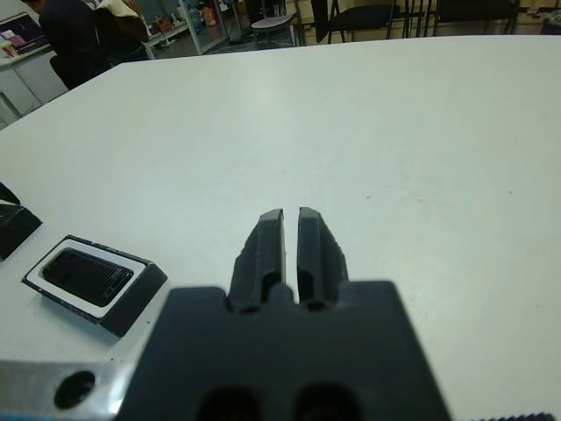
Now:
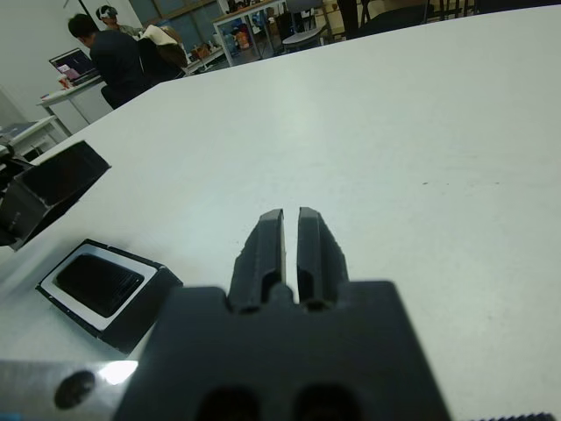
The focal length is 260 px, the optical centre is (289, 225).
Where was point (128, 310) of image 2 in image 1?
[122, 300]
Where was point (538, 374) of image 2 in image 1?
[431, 338]
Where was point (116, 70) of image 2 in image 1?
[68, 41]
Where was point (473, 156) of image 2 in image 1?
[408, 175]
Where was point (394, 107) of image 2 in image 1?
[352, 123]
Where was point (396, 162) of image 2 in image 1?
[350, 176]
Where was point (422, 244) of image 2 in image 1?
[363, 246]
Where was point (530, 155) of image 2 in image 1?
[448, 178]
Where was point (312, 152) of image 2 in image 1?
[281, 159]
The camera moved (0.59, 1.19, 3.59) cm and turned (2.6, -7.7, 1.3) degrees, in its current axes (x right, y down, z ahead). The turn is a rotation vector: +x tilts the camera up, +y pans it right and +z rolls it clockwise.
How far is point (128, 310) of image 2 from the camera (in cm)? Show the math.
Match in image 1: (122, 300)
Lens distortion: small
Corrected for the turn = (122, 300) rotated by (-2.6, 7.7, -1.3) degrees = (168, 310)
Disparity in x = 168 - 128 = 40 px
Pixels from centre = 168 - 289 = -121 px
Depth = (focal length * move right - pixels from centre * move ahead) / disparity = (260 * 0.59 - (-121) * 3.59) / 40 = (153.4 - (-434.39)) / 40 = 587.79 / 40 = 14.7 cm
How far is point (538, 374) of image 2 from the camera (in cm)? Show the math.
Match in image 1: (431, 338)
Lens distortion: too large to triangulate
Depth by eye ~ 9.2 cm
